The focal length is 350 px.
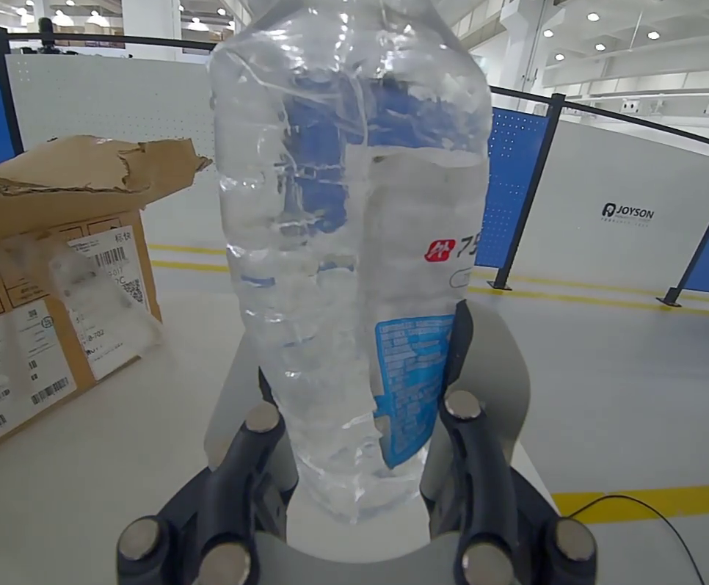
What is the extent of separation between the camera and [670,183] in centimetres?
210.8

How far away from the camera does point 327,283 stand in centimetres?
8.3

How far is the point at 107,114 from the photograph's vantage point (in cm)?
179.8

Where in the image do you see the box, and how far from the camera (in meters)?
[31,218], 0.244 meters

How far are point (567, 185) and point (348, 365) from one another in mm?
2482

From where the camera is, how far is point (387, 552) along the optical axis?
0.231 m

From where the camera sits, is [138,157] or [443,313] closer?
[443,313]

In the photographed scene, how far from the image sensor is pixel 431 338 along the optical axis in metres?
0.092

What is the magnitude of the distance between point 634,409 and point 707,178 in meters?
1.868

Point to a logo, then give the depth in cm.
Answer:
(626, 212), 218.0 cm

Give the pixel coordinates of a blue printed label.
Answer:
(411,365)

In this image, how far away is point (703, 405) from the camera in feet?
4.613

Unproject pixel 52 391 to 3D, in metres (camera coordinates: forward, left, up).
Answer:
(0.295, 0.255, -0.084)

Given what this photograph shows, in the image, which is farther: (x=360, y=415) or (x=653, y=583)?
(x=653, y=583)

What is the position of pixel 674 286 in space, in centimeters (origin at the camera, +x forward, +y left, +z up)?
(242.2, -237.9, 3.8)

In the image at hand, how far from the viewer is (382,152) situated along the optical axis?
0.238 ft

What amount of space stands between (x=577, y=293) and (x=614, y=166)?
82.4cm

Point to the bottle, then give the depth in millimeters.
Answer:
[348, 167], 73 millimeters

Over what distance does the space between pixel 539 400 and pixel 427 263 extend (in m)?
1.502

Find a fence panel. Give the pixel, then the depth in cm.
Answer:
[620,167], 206.4 cm

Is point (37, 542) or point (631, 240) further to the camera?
point (631, 240)

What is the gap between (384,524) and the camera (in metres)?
0.247
